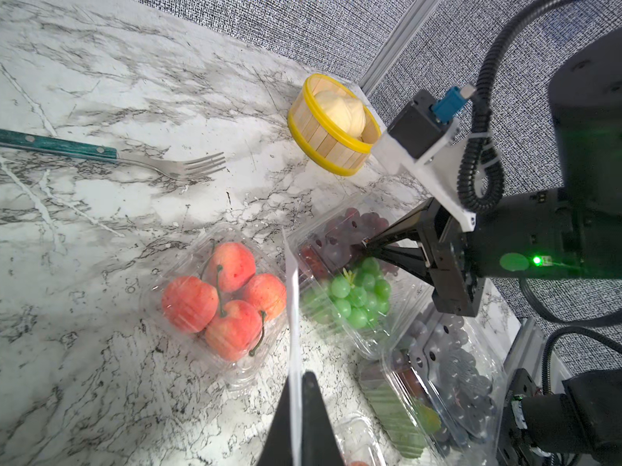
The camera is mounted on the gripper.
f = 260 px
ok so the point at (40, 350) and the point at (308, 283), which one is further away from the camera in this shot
the point at (308, 283)

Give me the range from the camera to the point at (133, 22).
roughly 34.1 cm

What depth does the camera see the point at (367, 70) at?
roughly 76.0 cm

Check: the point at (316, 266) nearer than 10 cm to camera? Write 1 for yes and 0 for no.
0

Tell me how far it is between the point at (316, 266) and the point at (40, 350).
roughly 19.7 cm

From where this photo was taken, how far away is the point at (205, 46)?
roughly 41.0 cm

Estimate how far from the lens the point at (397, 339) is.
roughly 24.6 cm

